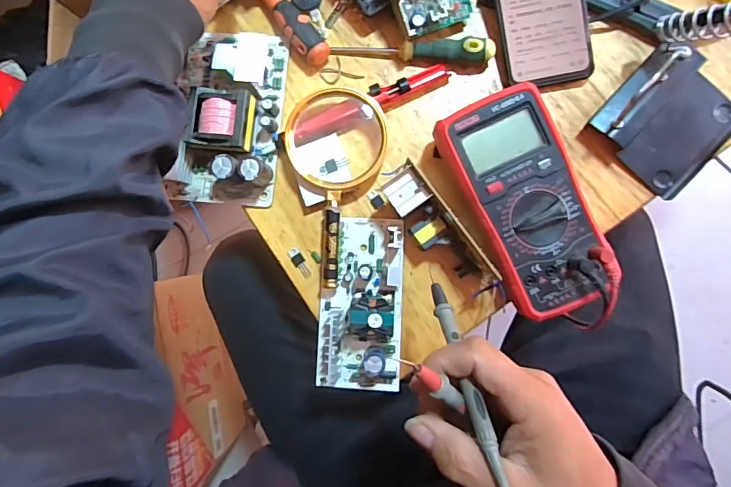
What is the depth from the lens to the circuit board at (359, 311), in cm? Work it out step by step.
Edges: (365, 219), (357, 390)
Physical size across the line of sight ≈ 14.6 cm
Size in the image = √((365 - 357)² + (390 - 219)²) = 171 px
Focal length ≈ 460 px
Distance = focal length × physical size / size in the image = 460 × 14.6 / 171 = 39.3 cm
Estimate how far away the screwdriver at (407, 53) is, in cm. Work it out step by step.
Edges: (331, 47), (495, 55)
Physical size across the line of sight ≈ 15.2 cm
Size in the image = √((495 - 331)² + (55 - 47)²) = 164 px
Distance = focal length × physical size / size in the image = 460 × 15.2 / 164 = 42.6 cm
